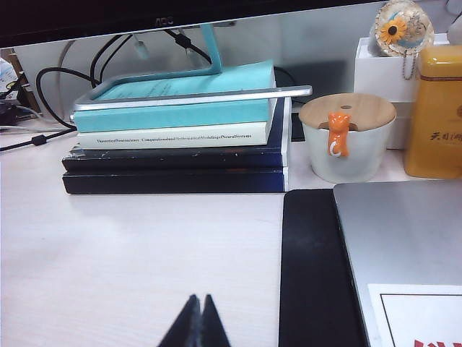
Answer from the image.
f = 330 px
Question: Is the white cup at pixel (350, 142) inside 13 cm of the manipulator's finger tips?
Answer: no

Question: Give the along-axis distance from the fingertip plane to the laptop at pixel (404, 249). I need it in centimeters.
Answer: 13.4 cm in the pointing direction.

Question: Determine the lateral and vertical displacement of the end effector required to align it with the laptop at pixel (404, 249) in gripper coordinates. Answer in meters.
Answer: The gripper should go 0.142 m right and 0.110 m down.

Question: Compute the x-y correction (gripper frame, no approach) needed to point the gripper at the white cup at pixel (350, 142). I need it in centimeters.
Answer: Move 12.5 cm right and 7.2 cm down.

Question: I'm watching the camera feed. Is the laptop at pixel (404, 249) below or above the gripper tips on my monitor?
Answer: In the shot, the laptop at pixel (404, 249) is above the gripper tips.

